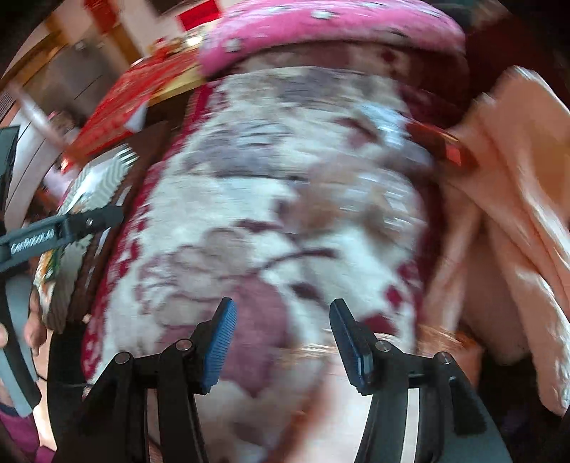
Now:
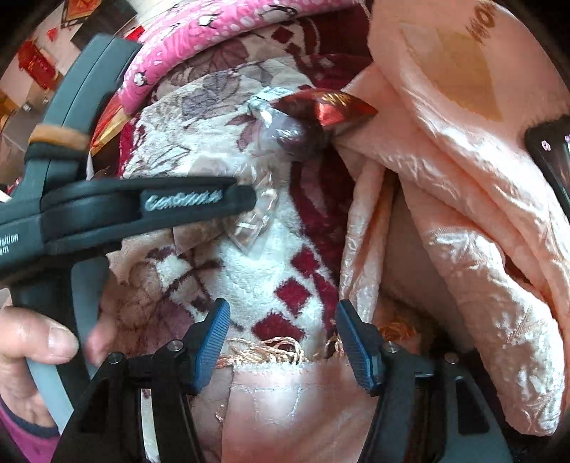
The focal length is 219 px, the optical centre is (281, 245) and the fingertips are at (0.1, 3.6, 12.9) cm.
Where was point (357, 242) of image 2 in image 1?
[451, 265]
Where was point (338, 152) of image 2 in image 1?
[439, 185]
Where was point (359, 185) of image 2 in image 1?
[460, 220]
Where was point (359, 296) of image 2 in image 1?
[445, 309]
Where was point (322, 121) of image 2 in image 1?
[449, 161]
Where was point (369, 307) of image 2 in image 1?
[454, 318]
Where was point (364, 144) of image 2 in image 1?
[475, 192]
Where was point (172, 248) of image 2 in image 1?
[278, 224]
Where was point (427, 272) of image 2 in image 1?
[497, 295]
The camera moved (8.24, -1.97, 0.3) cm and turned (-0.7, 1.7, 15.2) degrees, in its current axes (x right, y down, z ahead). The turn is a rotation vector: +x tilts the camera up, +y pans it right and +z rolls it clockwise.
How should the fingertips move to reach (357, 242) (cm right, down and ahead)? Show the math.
In image 1: (451, 265)
Lens distortion: too large to triangulate
Depth ~ 13.7 cm
Right of the camera = (x - centre x) * depth / focal length = (357 - 281) * 13.7 / 219 = 4.8 cm
Down from the camera = (y - centre y) * depth / focal length = (242 - 245) * 13.7 / 219 = -0.2 cm
Offset = (right, down, depth) - fingertips = (4.8, -0.2, 13.7) - (0.1, 3.6, 12.9) = (4.7, -3.8, 0.8) cm
If I closed now, would that point be between the fingertips? no
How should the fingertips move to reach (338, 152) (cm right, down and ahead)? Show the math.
In image 1: (439, 185)
Lens distortion: too large to triangulate
Depth ~ 16.8 cm
Right of the camera ~ 4.8 cm
Down from the camera ~ -7.8 cm
Offset = (right, down, depth) - fingertips = (4.8, -7.8, 16.8) - (0.1, 3.6, 12.9) = (4.7, -11.4, 3.9) cm
If I closed now, would that point be between the fingertips? no
